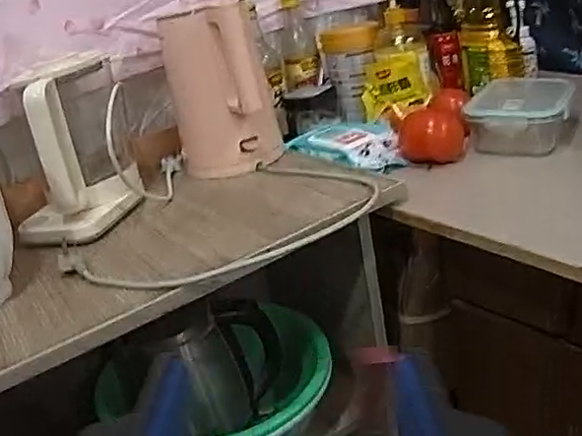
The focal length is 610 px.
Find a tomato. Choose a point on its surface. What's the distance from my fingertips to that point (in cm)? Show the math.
Where the fingertips would meet: at (297, 388), depth ~ 12.9 cm
Tomato: at (432, 133), depth ~ 80.8 cm
Ahead = object depth - fingertip depth = 80.8 - 12.9 = 67.9 cm
Right of the fingertips ~ 18.9 cm
Down from the fingertips ~ -15.4 cm
Distance = sqrt(ahead**2 + right**2 + down**2) = sqrt(67.9**2 + 18.9**2 + (-15.4)**2) = 72.1 cm
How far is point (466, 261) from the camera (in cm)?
83.1
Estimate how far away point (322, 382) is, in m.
0.766
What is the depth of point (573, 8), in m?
1.054
